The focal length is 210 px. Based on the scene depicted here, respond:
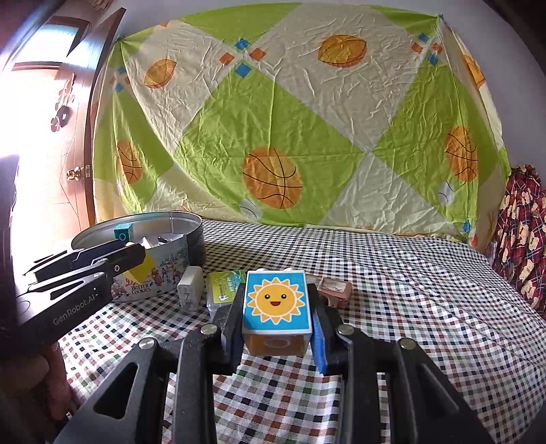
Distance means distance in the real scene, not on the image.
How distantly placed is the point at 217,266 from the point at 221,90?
0.460 meters

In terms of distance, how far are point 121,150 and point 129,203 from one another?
0.198 meters

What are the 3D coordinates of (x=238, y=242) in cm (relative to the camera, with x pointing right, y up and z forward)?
(-8.1, -1.6, 44.8)

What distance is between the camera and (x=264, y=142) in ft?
1.595

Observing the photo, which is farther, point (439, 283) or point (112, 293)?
point (439, 283)

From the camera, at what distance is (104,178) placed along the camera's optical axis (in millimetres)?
601

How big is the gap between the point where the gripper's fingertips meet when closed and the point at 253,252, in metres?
0.274

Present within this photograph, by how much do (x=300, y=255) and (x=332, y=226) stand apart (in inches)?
7.51

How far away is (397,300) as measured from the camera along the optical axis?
0.798 ft

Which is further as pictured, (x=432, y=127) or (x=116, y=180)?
(x=116, y=180)

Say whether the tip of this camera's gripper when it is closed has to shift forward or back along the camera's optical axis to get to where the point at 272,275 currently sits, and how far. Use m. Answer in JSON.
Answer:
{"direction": "back", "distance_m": 0.022}

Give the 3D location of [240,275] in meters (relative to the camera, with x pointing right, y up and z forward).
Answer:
(-0.046, -0.051, 0.265)

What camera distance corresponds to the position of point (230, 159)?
516 millimetres

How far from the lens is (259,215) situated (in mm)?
574

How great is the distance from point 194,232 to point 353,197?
38.3 cm

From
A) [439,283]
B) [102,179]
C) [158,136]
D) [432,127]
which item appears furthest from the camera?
[102,179]

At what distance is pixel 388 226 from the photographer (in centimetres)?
49.5

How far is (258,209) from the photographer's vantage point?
566 mm

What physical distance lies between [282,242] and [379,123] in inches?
15.07

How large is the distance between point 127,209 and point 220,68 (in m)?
0.579

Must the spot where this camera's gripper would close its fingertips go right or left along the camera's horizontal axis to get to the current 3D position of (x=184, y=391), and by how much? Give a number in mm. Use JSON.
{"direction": "left", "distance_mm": 27}

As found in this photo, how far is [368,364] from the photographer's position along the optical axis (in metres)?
0.054

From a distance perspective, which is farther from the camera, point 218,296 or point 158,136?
point 158,136

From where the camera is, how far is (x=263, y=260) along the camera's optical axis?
37.1 centimetres

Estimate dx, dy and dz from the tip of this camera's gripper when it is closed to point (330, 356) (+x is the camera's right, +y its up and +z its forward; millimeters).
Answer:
(19, -7, -64)

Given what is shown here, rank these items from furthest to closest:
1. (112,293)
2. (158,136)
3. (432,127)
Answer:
(158,136) > (432,127) > (112,293)

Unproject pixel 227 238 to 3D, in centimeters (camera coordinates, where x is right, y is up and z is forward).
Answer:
(-11.0, -0.7, 47.2)
